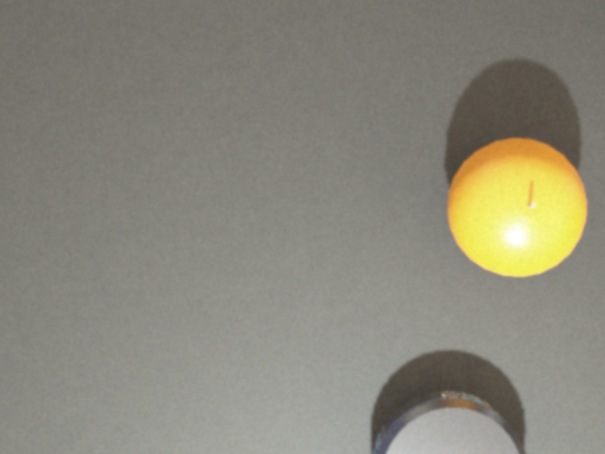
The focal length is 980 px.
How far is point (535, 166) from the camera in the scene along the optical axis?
494 millimetres

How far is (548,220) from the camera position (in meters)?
0.491

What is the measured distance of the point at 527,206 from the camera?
48.8 cm

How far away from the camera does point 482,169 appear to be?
1.646 ft

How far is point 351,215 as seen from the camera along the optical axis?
1.841 feet
